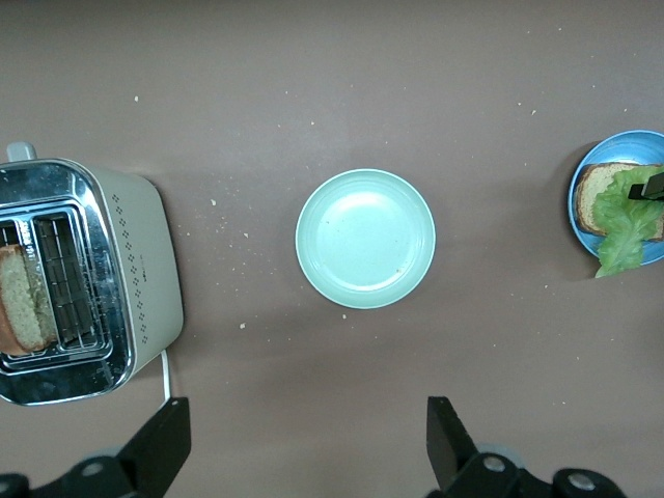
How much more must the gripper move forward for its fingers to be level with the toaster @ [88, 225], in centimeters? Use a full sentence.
The along-axis distance from the fingertips to the toaster works out to 24 centimetres.
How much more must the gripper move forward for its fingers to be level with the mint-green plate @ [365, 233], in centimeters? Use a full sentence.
The along-axis distance from the fingertips to the mint-green plate works out to 43 centimetres.
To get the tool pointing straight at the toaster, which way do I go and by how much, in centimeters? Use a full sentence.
The sideways and vertical offset from the gripper's axis to the toaster is 23 centimetres left and 7 centimetres up.
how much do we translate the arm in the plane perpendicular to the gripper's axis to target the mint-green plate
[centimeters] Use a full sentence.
Aligning the claw with the mint-green plate in the gripper frame takes 5 centimetres right and 5 centimetres up.
